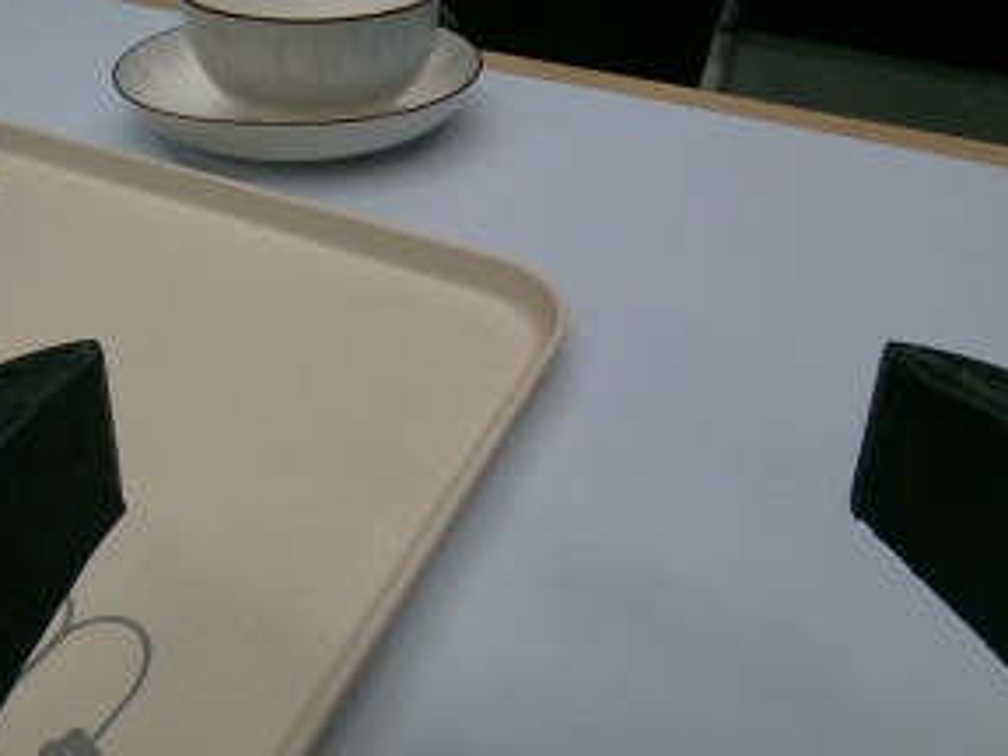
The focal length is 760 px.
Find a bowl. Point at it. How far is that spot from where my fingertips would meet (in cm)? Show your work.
Where the fingertips would meet: at (475, 380), depth ≈ 11.2 cm
Bowl: at (309, 22), depth ≈ 29.9 cm
Ahead = object depth − fingertip depth = 29.9 − 11.2 = 18.7 cm
Right of the fingertips ≈ -5.0 cm
Down from the fingertips ≈ -13.0 cm
Distance = √(ahead² + right² + down²) = √(18.7² + (-5.0)² + (-13.0)²) = 23.3 cm
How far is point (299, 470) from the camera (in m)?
0.199
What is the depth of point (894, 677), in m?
0.159
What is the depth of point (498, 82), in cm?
43.4
